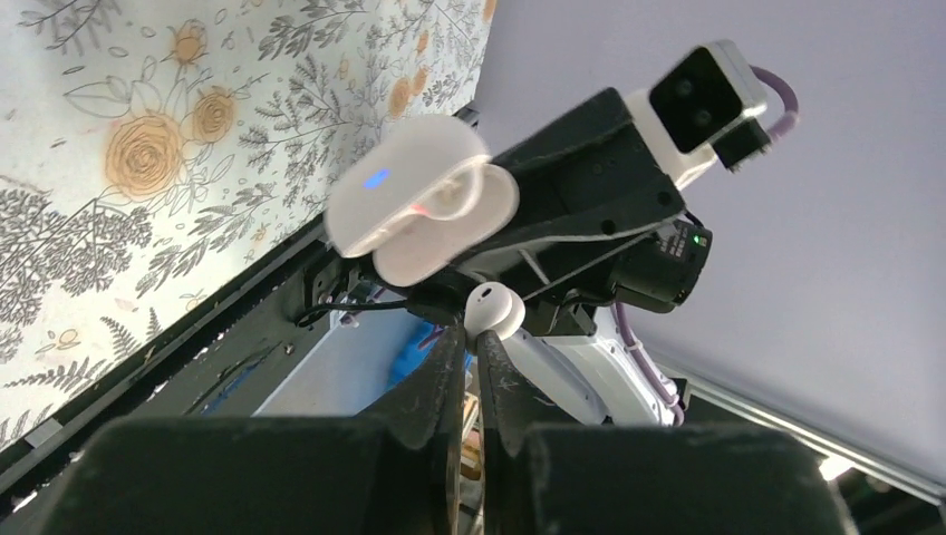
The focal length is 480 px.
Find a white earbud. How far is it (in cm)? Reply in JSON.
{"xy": [494, 303], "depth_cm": 13.7}
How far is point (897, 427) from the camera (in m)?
0.762
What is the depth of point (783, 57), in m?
0.538
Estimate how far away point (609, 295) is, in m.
0.348
